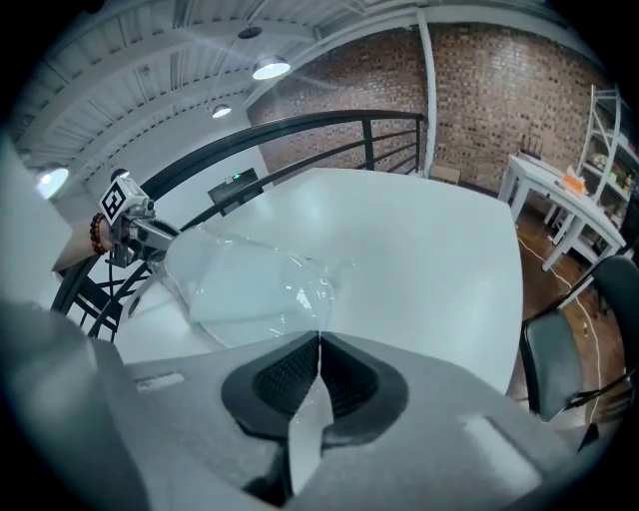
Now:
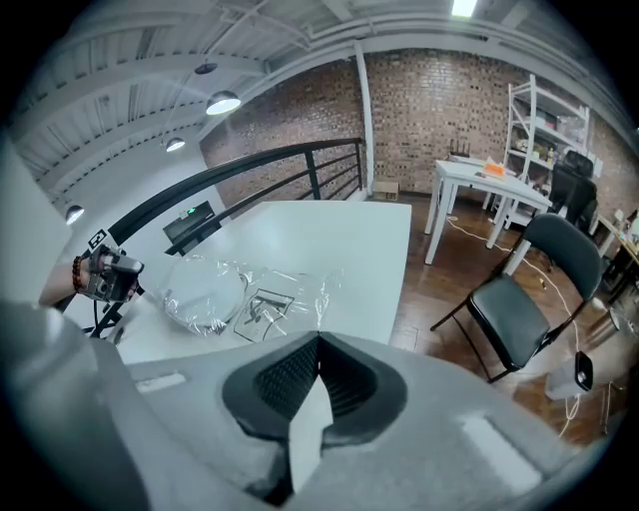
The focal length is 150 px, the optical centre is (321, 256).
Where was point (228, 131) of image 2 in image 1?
[276, 98]
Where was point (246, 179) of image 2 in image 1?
[292, 148]
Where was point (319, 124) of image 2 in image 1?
[376, 94]
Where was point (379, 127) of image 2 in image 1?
[444, 105]
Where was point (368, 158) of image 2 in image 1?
[429, 138]
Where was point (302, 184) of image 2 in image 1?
[351, 157]
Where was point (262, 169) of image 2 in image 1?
[310, 138]
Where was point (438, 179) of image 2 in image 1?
[511, 177]
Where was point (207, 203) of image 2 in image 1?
[252, 169]
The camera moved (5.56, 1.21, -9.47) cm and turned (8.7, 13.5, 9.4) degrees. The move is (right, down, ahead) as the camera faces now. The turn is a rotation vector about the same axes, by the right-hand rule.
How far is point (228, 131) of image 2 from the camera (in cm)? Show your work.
Match in image 1: (276, 98)
Lens distortion: too large to triangulate
Estimated depth ≈ 282.8 cm
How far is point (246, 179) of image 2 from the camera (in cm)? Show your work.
Match in image 1: (292, 148)
Lens distortion: too large to triangulate
Estimated depth ≈ 365.3 cm
